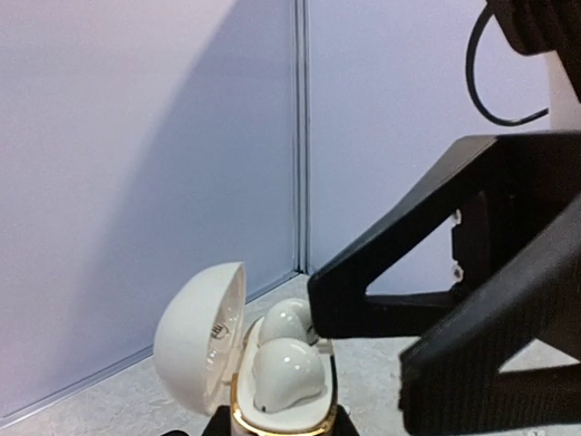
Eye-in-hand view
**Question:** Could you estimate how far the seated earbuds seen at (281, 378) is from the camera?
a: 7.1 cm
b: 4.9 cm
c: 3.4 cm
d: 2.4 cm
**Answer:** a: 7.1 cm

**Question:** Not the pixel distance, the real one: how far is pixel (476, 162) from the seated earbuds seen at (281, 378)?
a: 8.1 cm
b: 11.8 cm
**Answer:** a: 8.1 cm

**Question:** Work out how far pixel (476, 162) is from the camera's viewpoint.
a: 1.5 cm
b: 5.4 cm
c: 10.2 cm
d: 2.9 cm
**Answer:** c: 10.2 cm

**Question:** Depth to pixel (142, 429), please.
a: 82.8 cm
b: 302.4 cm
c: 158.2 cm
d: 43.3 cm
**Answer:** d: 43.3 cm

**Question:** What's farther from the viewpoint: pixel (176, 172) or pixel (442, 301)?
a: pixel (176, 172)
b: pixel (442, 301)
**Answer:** a: pixel (176, 172)

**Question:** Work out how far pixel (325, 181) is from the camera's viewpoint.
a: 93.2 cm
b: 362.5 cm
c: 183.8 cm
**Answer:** a: 93.2 cm

